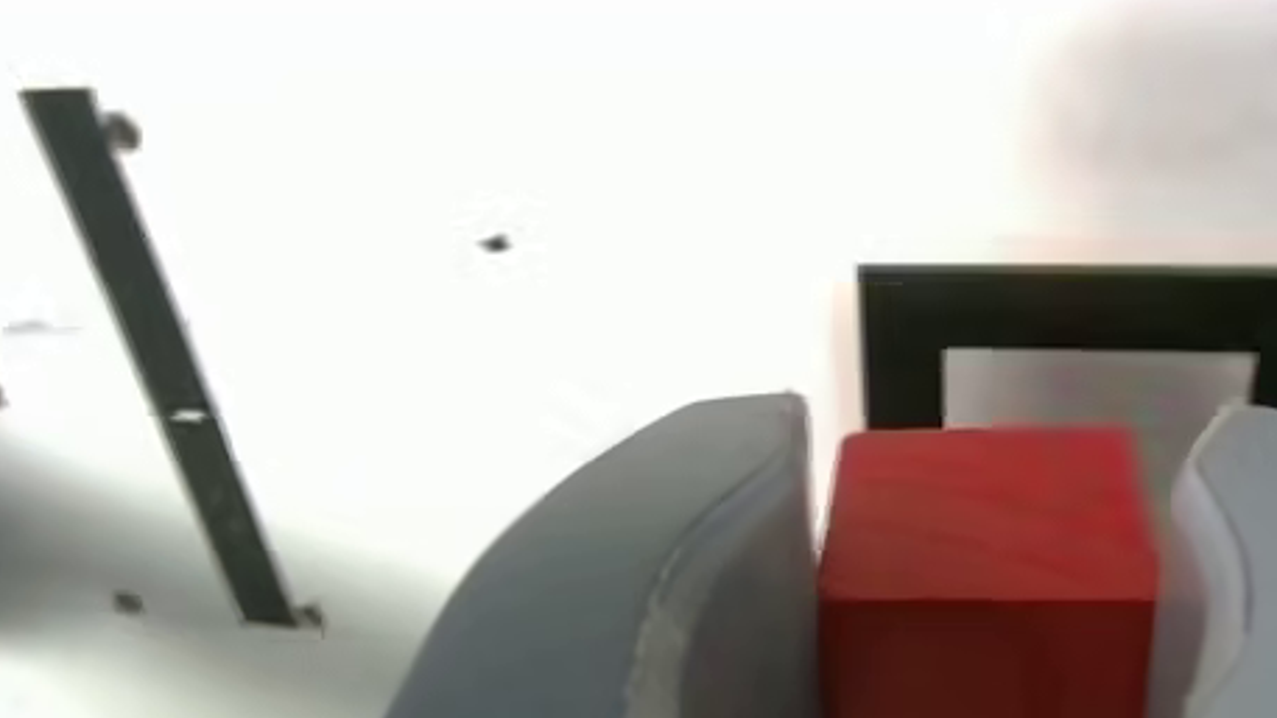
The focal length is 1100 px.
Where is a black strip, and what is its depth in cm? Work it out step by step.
Pixel: (157, 389)
Opposite edges: (53, 90), (266, 621)
Size in pixels = sqrt((266 - 53)**2 + (621 - 90)**2) = 572 px
True size ~ 14.7 cm
Depth = focal length * true size / size in pixels = 1100 * 14.7 / 572 = 28.3 cm
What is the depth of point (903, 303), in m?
0.226
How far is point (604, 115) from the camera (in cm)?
21.9
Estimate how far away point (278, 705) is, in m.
0.336
